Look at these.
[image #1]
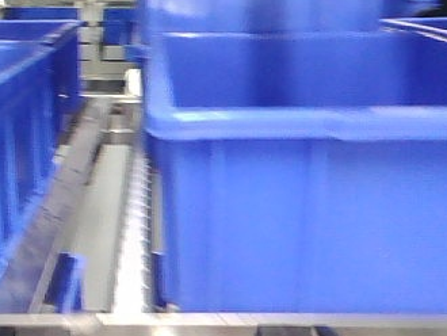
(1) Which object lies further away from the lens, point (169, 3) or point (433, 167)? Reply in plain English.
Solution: Point (169, 3), I'd say.
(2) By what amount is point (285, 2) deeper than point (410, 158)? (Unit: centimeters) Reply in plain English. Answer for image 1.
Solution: Point (285, 2) sits 42.0 cm further back.
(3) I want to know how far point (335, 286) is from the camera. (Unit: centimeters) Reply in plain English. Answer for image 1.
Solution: Roughly 49.2 cm.
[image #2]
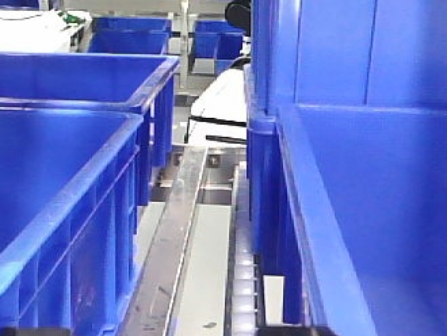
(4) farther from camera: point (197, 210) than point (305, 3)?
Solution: yep
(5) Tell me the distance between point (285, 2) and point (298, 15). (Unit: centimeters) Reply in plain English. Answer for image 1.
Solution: Estimated: 2.5 cm.
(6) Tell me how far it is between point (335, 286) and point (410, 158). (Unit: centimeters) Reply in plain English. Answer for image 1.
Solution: approx 10.7 cm
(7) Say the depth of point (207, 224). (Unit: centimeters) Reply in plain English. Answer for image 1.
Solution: The depth is 46.5 cm.
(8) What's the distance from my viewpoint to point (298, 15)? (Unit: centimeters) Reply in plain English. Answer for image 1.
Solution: That's 88.2 cm.
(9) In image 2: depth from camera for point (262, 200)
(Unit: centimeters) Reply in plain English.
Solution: Somewhere near 69.0 cm.
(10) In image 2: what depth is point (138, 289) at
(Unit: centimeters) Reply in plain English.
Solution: Roughly 60.5 cm.
